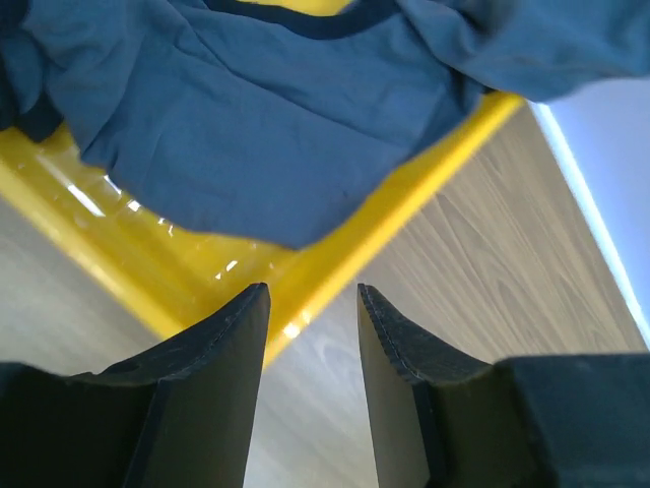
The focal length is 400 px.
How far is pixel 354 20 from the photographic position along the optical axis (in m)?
0.28

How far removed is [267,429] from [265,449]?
17mm

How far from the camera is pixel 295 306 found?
25.0 cm

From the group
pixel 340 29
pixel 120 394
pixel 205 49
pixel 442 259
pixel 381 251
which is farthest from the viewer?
pixel 442 259

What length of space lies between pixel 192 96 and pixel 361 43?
122 mm

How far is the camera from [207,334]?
95 millimetres

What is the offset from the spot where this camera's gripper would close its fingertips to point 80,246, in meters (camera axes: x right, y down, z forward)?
(-0.117, -0.018, 0.046)

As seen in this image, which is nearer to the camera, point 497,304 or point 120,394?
point 120,394

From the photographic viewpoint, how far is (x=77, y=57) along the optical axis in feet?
0.67

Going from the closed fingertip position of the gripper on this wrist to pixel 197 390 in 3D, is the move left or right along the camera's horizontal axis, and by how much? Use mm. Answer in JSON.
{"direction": "left", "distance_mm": 17}

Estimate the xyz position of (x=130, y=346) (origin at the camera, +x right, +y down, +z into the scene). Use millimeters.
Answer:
(-132, 65, 265)

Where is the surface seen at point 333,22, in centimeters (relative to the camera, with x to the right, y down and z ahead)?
(0.4, -15.9, 27.7)

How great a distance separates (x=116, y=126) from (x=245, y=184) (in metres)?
0.08

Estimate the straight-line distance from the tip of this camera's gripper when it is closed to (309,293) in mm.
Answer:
102

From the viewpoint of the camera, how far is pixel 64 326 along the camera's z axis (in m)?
0.25

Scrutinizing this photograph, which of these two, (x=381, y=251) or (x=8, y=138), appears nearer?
(x=8, y=138)

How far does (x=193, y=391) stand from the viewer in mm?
66

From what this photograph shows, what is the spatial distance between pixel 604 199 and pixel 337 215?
13.30 inches

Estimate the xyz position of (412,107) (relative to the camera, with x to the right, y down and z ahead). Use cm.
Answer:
(6.1, -10.3, 28.6)

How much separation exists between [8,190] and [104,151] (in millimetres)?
58

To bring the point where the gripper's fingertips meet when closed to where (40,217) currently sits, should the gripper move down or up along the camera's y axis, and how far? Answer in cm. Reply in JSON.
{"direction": "up", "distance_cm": 3.2}

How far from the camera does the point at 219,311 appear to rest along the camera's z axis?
11.4 cm

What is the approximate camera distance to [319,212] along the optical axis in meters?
0.28

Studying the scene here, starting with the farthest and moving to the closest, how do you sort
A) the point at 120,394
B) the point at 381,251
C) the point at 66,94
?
the point at 381,251 > the point at 66,94 > the point at 120,394

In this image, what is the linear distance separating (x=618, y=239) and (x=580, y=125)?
6.06 inches

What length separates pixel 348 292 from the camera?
0.33m

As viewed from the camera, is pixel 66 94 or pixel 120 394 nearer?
pixel 120 394
